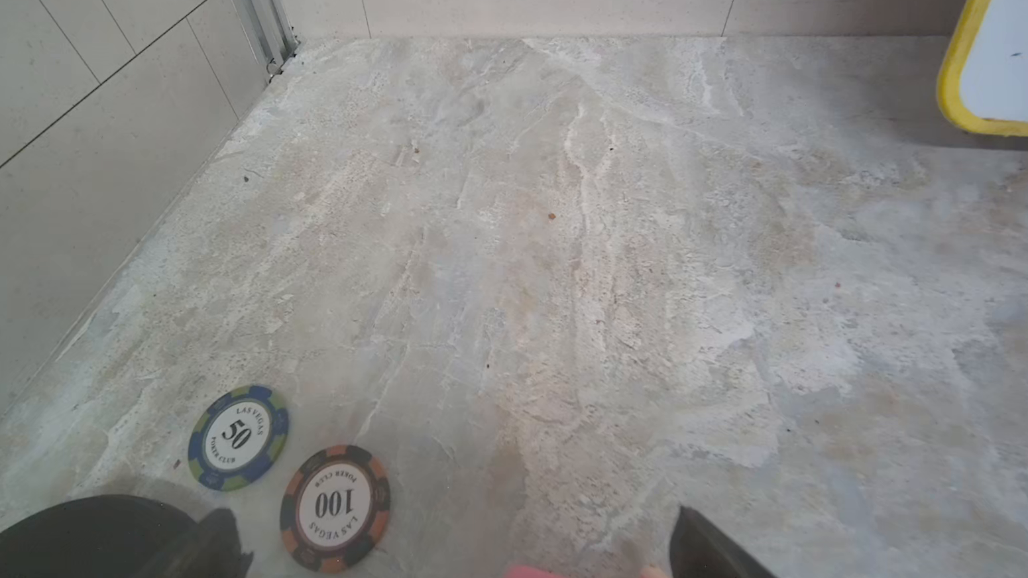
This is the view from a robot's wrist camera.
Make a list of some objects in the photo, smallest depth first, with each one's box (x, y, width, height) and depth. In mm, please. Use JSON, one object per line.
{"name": "poker chip", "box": [280, 445, 111, 128], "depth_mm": 158}
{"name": "poker chip", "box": [188, 386, 100, 105], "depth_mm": 179}

